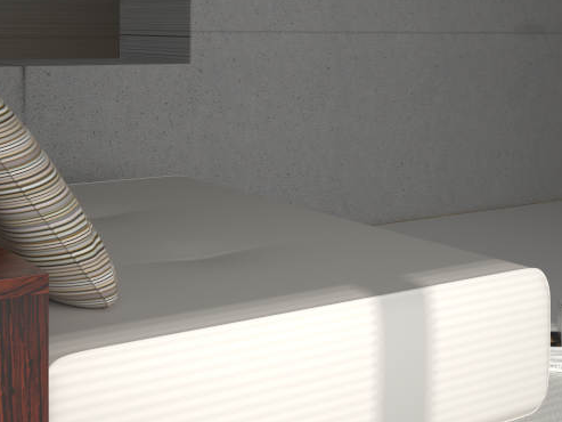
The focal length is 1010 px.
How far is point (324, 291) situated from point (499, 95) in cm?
438

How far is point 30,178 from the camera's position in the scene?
7.69ft

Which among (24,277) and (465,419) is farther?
(465,419)

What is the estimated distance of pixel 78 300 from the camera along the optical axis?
2.50m

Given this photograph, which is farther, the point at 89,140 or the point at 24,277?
the point at 89,140

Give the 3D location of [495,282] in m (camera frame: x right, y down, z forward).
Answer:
(0.61, 0.20, 2.93)

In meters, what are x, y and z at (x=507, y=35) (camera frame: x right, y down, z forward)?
(1.53, -1.18, 6.74)

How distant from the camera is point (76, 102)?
5035 mm

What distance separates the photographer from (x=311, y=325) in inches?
101

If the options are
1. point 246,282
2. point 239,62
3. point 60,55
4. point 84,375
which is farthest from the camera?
point 60,55

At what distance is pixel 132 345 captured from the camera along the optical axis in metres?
2.29

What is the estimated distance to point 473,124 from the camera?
6672mm

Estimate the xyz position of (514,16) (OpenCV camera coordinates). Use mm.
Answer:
(1586, -1311, 6752)

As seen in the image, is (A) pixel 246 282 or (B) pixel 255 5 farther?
(B) pixel 255 5

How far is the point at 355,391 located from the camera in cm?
265

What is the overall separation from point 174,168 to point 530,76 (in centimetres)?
283

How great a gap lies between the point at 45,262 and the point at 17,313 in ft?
1.29

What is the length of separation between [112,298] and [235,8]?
3.26 meters

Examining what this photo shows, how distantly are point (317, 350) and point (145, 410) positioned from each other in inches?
18.9

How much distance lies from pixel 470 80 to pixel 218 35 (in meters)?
1.97

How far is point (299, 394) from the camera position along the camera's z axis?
2.55 metres

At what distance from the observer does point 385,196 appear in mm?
6321

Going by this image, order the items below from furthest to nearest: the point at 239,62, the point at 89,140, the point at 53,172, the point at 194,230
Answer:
the point at 239,62, the point at 89,140, the point at 194,230, the point at 53,172
